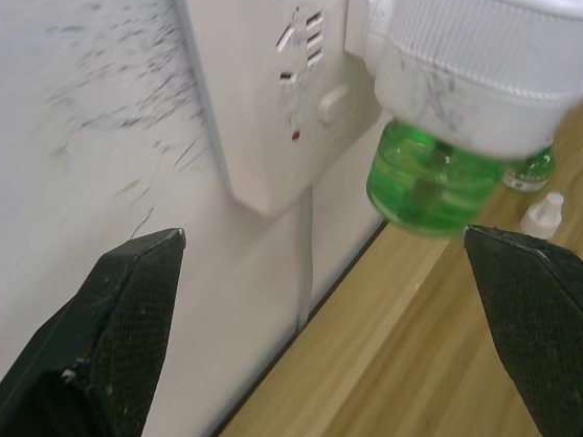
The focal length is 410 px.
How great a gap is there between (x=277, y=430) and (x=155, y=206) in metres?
0.209

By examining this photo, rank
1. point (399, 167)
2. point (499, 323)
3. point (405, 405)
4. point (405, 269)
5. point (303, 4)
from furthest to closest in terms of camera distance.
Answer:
point (405, 269), point (405, 405), point (399, 167), point (303, 4), point (499, 323)

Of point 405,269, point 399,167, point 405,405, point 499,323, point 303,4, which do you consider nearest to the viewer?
point 499,323

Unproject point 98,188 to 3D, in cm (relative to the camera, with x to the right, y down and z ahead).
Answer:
(-5.2, -0.8, 11.2)

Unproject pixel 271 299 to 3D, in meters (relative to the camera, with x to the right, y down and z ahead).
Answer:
(-0.013, 0.050, 0.259)

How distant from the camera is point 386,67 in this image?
11.6cm

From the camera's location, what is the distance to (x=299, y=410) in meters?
0.286

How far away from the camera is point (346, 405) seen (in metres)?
0.285

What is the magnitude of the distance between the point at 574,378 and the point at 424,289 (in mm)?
270

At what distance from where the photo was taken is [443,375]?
288 mm

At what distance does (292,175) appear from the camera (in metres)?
0.155

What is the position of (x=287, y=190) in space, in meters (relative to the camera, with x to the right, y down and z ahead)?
(-0.002, -0.011, 0.158)

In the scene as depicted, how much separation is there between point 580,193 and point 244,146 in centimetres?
35.1

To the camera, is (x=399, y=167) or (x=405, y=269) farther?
(x=405, y=269)

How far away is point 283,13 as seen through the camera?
4.15 inches

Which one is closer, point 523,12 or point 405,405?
point 523,12

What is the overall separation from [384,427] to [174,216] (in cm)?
21.5

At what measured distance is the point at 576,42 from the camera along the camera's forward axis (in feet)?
0.297

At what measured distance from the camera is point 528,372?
3.04 inches

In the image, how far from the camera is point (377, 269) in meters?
0.344

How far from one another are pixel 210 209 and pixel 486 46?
0.106m

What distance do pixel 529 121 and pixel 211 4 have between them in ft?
0.271

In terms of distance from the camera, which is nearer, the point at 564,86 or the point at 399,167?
the point at 564,86
